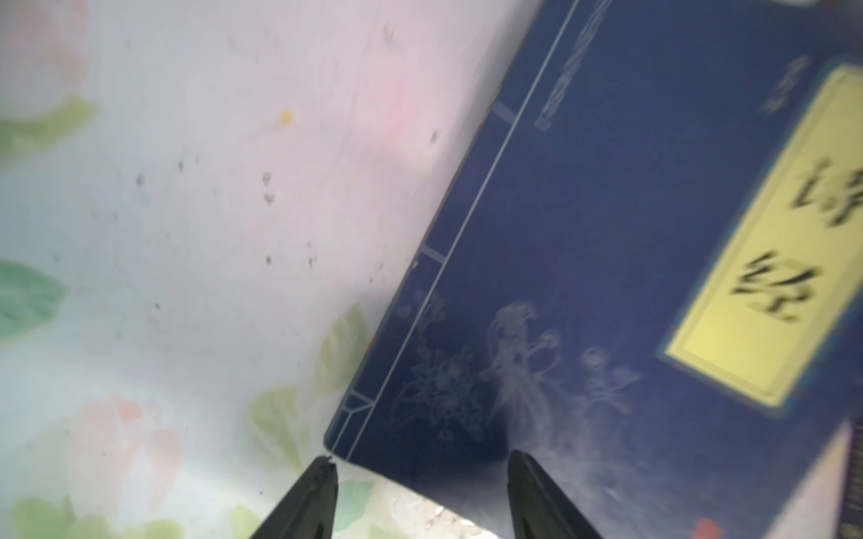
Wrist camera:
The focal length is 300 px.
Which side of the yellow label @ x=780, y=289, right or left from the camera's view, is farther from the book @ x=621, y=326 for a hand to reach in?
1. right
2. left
1
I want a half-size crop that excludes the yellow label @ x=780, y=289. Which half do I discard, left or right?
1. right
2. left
1
